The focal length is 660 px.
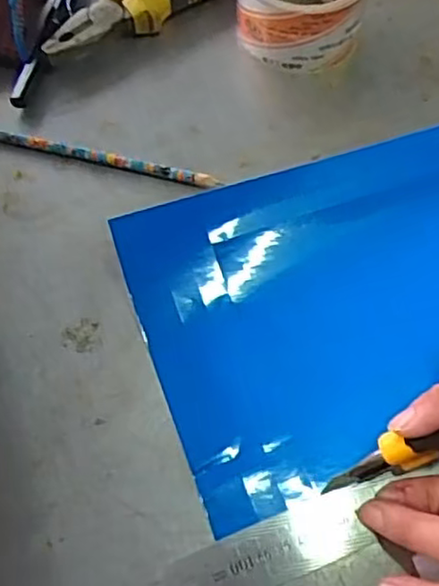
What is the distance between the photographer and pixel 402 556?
1.004 ft

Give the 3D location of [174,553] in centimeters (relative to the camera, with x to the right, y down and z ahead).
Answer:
(-2.0, 11.7, 31.0)

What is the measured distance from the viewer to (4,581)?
310mm

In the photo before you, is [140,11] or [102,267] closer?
[102,267]

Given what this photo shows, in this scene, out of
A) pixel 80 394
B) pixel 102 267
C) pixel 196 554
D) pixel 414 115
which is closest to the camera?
pixel 196 554

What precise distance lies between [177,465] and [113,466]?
31 mm

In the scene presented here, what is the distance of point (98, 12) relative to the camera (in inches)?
17.79

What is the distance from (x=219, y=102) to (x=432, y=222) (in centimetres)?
16.0

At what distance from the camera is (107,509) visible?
1.055 feet

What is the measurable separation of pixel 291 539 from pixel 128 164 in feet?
0.77

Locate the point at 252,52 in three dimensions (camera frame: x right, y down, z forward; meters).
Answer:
(0.023, -0.170, 0.456)

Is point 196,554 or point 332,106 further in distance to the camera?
point 332,106

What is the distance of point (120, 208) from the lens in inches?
15.89

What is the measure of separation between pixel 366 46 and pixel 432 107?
2.67 inches

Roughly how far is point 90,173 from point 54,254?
0.195ft

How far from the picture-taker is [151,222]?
14.14 inches

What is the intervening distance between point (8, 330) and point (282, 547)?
18.0 centimetres

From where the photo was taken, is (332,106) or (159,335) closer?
(159,335)

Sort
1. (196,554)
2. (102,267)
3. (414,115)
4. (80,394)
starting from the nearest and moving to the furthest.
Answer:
(196,554) < (80,394) < (102,267) < (414,115)

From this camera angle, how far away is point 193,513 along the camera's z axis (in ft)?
1.04

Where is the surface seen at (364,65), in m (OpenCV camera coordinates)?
(0.102, -0.160, 0.451)

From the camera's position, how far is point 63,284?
377 mm

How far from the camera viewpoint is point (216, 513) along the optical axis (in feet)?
1.04
